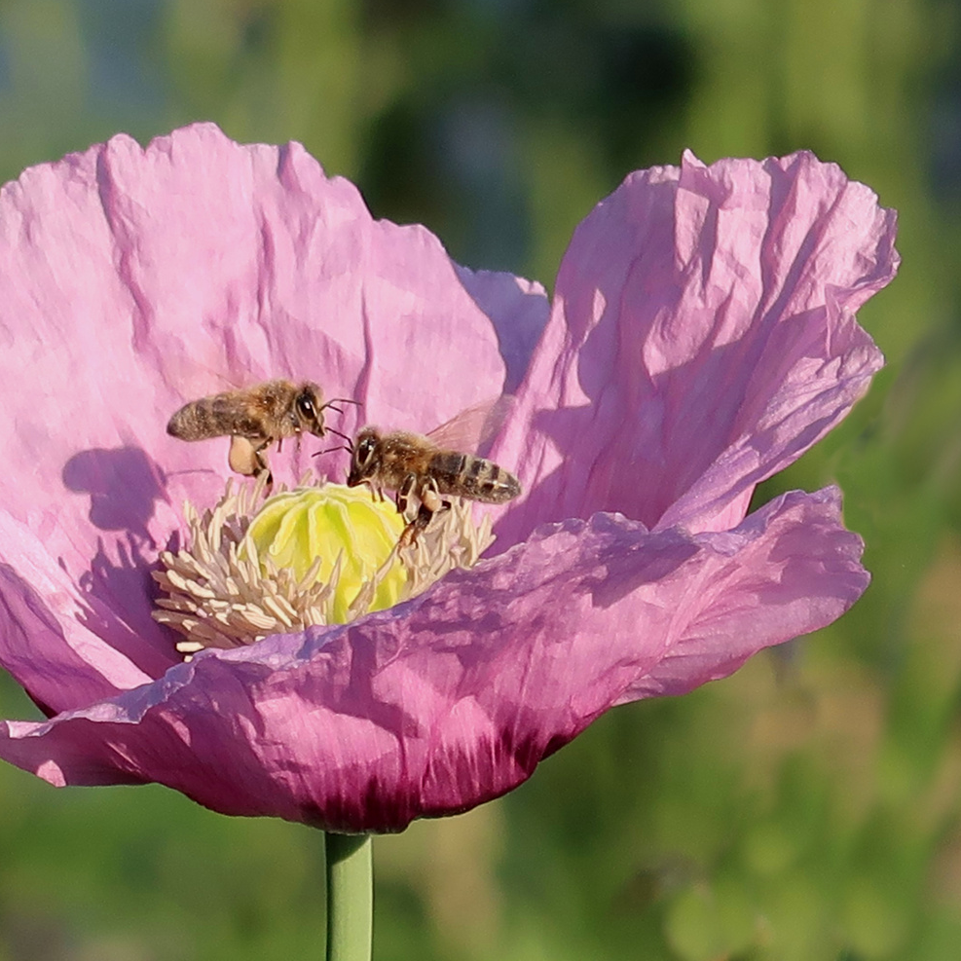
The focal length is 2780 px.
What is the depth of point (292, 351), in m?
0.257
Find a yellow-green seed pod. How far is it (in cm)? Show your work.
Pixel: (333, 540)
Endpoints: (261, 508), (405, 572)
Apparent size = √((405 − 261)² + (572 − 508)²) = 158 px
Real size ≈ 1.3 cm
Distance from the camera = focal length × real size / apparent size = 2780 × 1.3 / 158 = 22.9 cm
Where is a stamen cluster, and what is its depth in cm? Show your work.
Pixel: (288, 595)
Endpoints: (162, 589), (491, 540)
Apparent size = √((491 − 162)² + (589 − 540)²) = 333 px
Real size ≈ 2.8 cm
Distance from the camera = focal length × real size / apparent size = 2780 × 2.8 / 333 = 23.4 cm
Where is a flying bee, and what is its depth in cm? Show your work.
Pixel: (254, 421)
Endpoints: (167, 433), (348, 400)
Apparent size = √((348 − 167)² + (433 − 400)²) = 184 px
Real size ≈ 1.6 cm
Distance from the camera = focal length × real size / apparent size = 2780 × 1.6 / 184 = 24.2 cm
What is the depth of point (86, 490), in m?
0.245
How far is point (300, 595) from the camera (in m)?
0.232
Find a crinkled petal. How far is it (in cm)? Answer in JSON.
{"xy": [461, 671], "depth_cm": 19.3}
